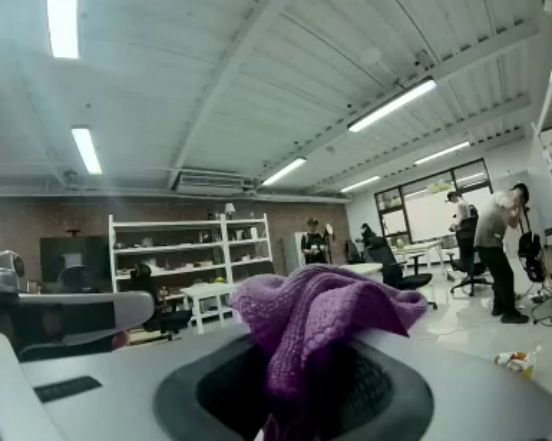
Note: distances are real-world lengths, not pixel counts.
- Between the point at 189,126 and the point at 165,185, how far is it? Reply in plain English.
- That's roughly 2.14 metres.
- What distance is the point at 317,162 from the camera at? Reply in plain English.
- It's 4.33 metres away.
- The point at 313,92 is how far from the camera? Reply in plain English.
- The camera is 2.22 metres from the point at 313,92.
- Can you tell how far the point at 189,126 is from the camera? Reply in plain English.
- The camera is 2.47 metres from the point at 189,126.
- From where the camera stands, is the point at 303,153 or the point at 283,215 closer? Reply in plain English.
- That's the point at 303,153.
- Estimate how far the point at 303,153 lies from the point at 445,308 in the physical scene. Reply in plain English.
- 3.15 metres
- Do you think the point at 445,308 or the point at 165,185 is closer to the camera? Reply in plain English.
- I'd say the point at 445,308.
